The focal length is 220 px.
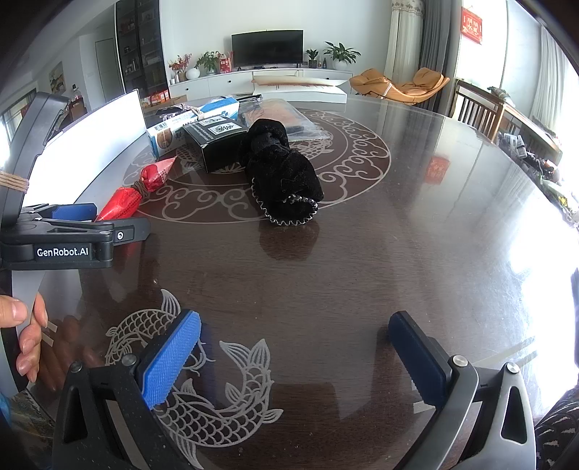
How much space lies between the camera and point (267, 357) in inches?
4.08

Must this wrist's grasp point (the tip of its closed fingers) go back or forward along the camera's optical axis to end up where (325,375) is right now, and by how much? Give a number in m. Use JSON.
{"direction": "back", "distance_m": 0.032}

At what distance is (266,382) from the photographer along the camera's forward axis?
0.10m

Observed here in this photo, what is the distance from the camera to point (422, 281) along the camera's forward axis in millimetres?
131

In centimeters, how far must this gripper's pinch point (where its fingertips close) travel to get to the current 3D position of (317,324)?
1.9

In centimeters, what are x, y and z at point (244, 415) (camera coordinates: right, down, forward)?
(-2.3, 8.0, 8.3)

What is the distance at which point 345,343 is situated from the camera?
108mm

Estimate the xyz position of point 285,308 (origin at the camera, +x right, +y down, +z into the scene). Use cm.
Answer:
(-0.4, 3.3, 12.1)

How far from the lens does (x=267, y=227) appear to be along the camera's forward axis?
0.528 ft

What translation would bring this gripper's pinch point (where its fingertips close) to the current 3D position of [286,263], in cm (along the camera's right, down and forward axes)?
(-0.5, -2.7, 1.2)

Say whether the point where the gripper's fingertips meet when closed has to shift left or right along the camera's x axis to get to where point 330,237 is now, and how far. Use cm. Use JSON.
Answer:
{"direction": "right", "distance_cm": 2.5}

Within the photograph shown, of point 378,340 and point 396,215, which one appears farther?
point 396,215

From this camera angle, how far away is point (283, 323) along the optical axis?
116 millimetres

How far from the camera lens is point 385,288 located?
0.13 metres

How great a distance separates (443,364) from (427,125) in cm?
49.5

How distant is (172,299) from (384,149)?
0.936 feet

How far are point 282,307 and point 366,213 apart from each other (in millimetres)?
103

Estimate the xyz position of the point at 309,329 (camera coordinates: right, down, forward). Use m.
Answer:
(0.009, 0.043, 0.114)

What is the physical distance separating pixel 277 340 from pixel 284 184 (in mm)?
90

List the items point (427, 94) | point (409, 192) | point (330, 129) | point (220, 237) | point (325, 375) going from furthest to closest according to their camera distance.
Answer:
point (427, 94) → point (330, 129) → point (409, 192) → point (220, 237) → point (325, 375)

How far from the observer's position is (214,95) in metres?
2.25

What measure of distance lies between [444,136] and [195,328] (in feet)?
1.65

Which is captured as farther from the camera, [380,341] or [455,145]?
[455,145]

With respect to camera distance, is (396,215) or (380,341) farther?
(396,215)

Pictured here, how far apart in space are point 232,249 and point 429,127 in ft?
1.53

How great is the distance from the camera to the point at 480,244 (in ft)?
0.50

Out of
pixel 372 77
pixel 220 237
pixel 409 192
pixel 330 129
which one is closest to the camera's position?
pixel 220 237
